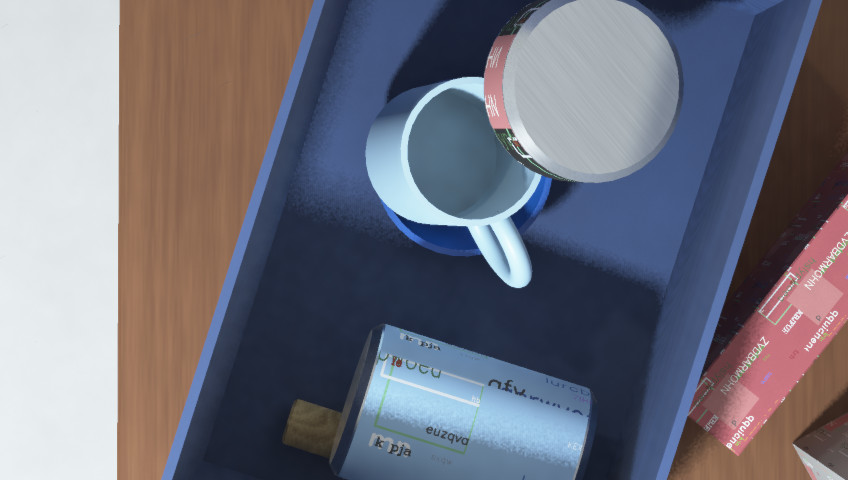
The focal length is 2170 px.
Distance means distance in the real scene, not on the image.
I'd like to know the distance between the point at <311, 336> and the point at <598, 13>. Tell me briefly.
About 23.1 cm apart.

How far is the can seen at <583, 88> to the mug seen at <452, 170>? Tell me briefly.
Roughly 11.8 cm.

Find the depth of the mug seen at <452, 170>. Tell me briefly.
104.3 cm.

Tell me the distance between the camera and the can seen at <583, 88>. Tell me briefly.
94.5 cm or so.

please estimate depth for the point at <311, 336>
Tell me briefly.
Around 106.5 cm.

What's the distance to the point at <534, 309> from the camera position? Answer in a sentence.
That's 106.5 cm.

